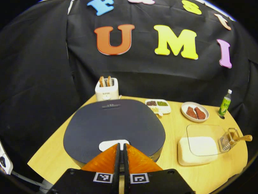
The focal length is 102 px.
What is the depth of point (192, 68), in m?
0.628
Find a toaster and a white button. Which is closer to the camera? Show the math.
Toaster: at (106, 90), depth ≈ 50.3 cm
White button: at (106, 145), depth ≈ 15.1 cm
Depths: 15.1 < 50.3
Closer to the camera: white button
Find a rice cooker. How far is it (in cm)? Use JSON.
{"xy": [114, 125], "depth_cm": 19.9}
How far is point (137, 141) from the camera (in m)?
0.160
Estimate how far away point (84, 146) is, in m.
0.146
